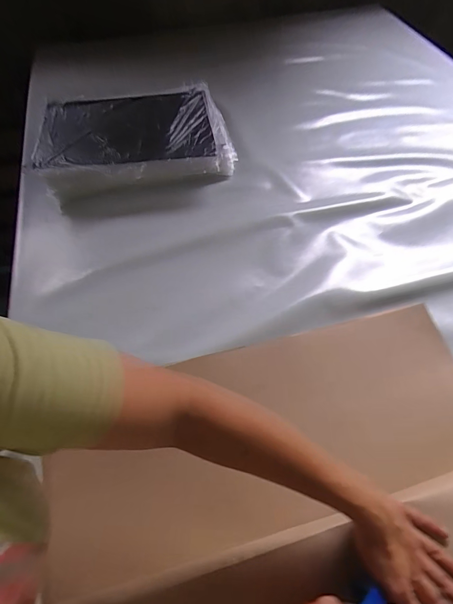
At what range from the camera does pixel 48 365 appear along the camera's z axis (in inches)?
8.32

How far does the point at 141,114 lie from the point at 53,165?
241mm

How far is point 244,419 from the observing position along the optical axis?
0.941ft

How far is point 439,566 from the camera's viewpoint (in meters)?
0.333

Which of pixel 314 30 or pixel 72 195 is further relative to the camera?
pixel 314 30

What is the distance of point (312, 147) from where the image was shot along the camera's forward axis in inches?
30.69

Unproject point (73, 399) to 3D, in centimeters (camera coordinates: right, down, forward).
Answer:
(-10.0, 6.4, 21.8)

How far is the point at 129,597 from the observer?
13.26 inches

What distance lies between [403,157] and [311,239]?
34.7 cm

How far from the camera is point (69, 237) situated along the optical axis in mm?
668

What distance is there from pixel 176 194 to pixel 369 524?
629 millimetres

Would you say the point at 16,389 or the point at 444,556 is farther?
the point at 444,556

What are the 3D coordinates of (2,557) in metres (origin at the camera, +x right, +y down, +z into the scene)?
(-0.144, 0.164, 0.213)

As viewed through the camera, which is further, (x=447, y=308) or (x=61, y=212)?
(x=61, y=212)

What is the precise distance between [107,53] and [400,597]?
137.0 cm

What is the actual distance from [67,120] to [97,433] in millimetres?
747

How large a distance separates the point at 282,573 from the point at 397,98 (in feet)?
3.461

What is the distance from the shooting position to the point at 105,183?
2.193ft

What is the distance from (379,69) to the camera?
102.3 centimetres

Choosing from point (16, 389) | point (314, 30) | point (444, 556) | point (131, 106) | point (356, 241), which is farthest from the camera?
point (314, 30)

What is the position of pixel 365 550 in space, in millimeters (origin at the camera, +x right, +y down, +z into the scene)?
(129, 230, 306)

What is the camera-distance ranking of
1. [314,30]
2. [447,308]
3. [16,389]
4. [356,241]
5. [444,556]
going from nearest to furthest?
[16,389] < [444,556] < [447,308] < [356,241] < [314,30]

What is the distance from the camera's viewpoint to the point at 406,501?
372 mm
